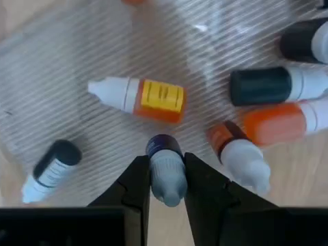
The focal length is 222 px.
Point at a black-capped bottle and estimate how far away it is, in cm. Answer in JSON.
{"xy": [50, 169], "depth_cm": 12.8}
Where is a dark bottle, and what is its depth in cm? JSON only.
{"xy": [279, 83], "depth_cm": 10.4}
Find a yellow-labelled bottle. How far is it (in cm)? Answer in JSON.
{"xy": [140, 95], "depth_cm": 11.1}
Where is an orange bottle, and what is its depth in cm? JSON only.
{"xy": [289, 121], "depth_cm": 10.9}
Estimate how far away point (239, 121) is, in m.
0.124
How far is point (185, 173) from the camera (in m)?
0.089
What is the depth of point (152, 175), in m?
0.087
